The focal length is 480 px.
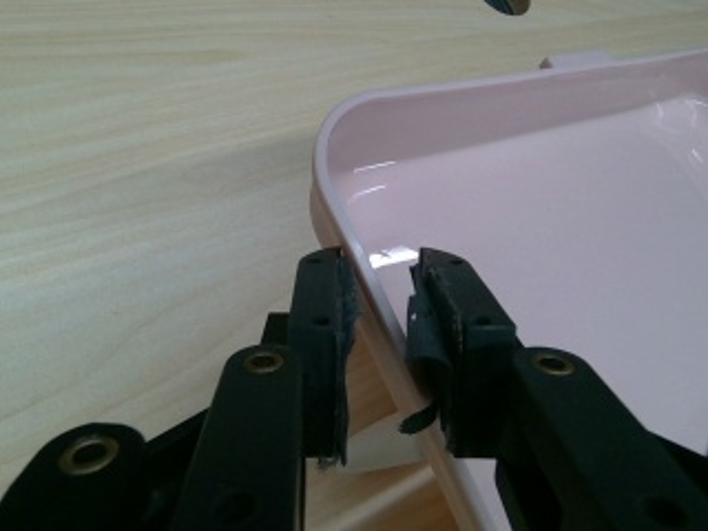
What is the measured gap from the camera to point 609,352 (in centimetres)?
16.9

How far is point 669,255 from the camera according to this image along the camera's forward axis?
19.2 cm

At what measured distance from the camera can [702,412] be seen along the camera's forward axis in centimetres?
16.6

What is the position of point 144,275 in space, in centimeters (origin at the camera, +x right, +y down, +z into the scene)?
(-8.3, 0.4, 18.9)

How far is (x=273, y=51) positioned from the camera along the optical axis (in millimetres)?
248

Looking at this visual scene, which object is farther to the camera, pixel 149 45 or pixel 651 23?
pixel 651 23

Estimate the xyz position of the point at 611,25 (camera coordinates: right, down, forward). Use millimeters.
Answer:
(197, -184, 370)

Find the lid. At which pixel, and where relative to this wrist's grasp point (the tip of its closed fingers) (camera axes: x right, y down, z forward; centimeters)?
(591,200), offset (8.8, -3.3, 7.9)

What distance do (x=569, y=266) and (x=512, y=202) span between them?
0.03m

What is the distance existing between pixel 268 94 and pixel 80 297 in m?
0.13

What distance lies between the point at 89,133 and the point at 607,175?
217 millimetres

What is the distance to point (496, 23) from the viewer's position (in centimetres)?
32.2

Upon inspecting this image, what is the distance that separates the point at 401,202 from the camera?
0.17m

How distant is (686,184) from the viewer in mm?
208

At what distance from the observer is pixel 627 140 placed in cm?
20.9

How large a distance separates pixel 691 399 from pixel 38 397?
0.741 feet

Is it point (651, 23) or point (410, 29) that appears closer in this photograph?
point (410, 29)

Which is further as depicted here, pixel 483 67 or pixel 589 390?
pixel 483 67
